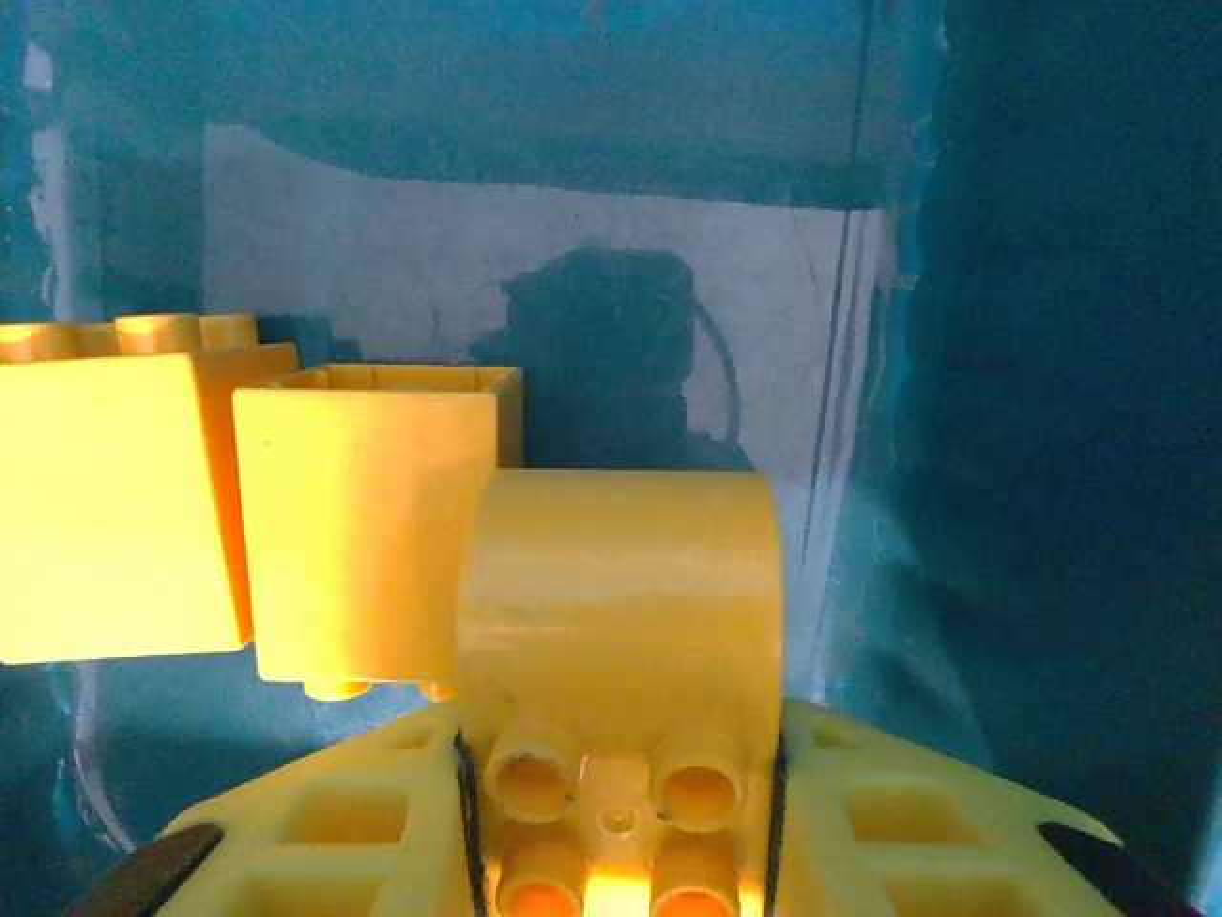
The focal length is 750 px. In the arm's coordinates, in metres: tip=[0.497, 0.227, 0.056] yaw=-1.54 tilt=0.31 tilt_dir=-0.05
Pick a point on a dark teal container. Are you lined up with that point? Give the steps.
Dark teal container: pixel (1032, 383)
Going straight down, the gripper lands at: (624, 743)
Offset right in the picture: about 0.052 m
Offset up in the picture: about 0.043 m
Picture right, in the arm's axes = (cos(yaw), sin(yaw)) = (cos(-1.54), sin(-1.54)) = (0.031, -1.000)
Picture up, in the arm's axes = (-sin(yaw), cos(yaw)) = (1.000, 0.031)
Move = offset right * picture right + offset up * picture up = 0.052 * (0.031, -1.000) + 0.043 * (1.000, 0.031) = (0.045, -0.051) m
Goal = tip + move = (0.497, 0.227) + (0.045, -0.051) = (0.542, 0.176) m
Length of the move = sqrt(0.045^2 + (-0.051)^2) = 0.068 m
Lined up (within 0.02 m)? 0.068 >= 0.02, so no
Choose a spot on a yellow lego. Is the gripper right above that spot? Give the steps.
Yellow lego: pixel (621, 633)
Going straight down, the gripper lands at: (624, 743)
Offset right in the picture: about 0.000 m
Offset up in the picture: about 0.022 m
Picture right, in the arm's axes = (cos(yaw), sin(yaw)) = (cos(-1.54), sin(-1.54)) = (0.031, -1.000)
Picture up, in the arm's axes = (-sin(yaw), cos(yaw)) = (1.000, 0.031)
Move = offset right * picture right + offset up * picture up = 0.000 * (0.031, -1.000) + 0.022 * (1.000, 0.031) = (0.022, 0.001) m
Goal = tip + move = (0.497, 0.227) + (0.022, 0.001) = (0.519, 0.228) m
Length of the move = sqrt(0.022^2 + 0.001^2) = 0.022 m
Lined up (within 0.02 m)? 0.022 >= 0.02, so no
